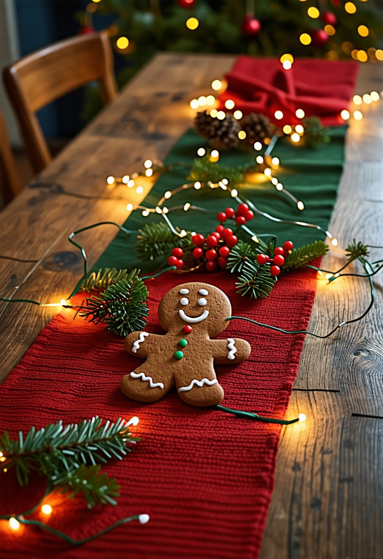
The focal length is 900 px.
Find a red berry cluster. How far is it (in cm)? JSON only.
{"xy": [214, 247], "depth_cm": 96.8}
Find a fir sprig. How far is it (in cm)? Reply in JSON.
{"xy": [119, 307], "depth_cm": 87.8}
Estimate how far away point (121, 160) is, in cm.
120.7
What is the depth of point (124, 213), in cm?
108.3
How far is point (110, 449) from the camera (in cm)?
75.5
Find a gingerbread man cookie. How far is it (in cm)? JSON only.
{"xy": [184, 348], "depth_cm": 82.8}
